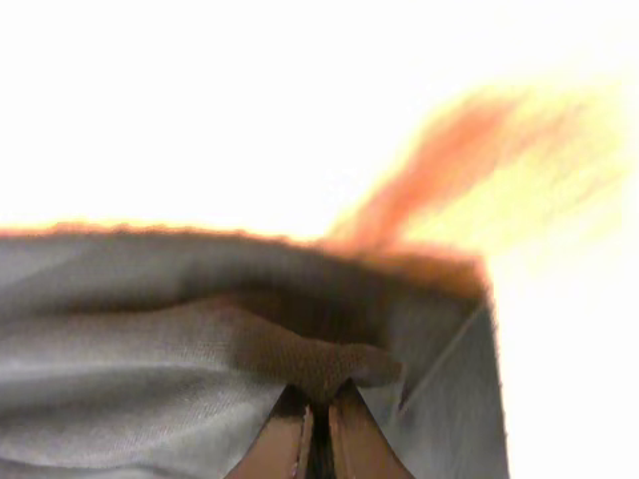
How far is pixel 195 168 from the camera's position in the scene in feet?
0.457

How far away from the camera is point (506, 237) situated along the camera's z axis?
0.395 ft

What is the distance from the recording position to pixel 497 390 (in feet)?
0.452

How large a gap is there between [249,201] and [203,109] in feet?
0.104

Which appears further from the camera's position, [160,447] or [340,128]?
[160,447]

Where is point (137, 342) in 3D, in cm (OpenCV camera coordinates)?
(-6.3, 3.6, 14.8)

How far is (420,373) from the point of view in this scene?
0.447 feet

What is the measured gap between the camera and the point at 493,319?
13.2 cm

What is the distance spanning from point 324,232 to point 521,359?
0.072 meters

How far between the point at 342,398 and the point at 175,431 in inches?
4.29

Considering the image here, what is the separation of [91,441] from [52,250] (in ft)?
0.253

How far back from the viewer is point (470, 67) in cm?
10.9

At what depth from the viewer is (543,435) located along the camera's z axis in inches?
5.31

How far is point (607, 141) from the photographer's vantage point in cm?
10.6

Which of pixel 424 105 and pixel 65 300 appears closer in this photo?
pixel 424 105

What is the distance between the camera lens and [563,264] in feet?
0.383

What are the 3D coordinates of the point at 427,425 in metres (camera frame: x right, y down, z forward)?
(0.035, 0.060, 0.140)

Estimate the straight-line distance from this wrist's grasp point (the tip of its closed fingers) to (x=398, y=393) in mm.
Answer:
50

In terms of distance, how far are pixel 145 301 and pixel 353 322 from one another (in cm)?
7.3

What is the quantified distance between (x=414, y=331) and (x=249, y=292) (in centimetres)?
5.5

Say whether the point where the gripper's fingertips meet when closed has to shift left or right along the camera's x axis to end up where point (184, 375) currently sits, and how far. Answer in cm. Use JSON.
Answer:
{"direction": "left", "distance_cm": 4.7}

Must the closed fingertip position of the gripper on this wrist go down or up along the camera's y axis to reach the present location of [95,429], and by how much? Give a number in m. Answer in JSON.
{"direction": "down", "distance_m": 0.040}

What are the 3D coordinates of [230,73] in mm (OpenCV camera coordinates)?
(-26, -49, 128)

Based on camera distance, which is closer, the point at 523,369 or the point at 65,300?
the point at 523,369

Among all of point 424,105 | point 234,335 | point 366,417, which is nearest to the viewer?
point 366,417

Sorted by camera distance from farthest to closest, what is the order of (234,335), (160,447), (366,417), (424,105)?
(160,447), (234,335), (424,105), (366,417)

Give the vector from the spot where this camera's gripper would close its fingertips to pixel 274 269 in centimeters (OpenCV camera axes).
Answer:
(-1.4, -2.5, 4.7)
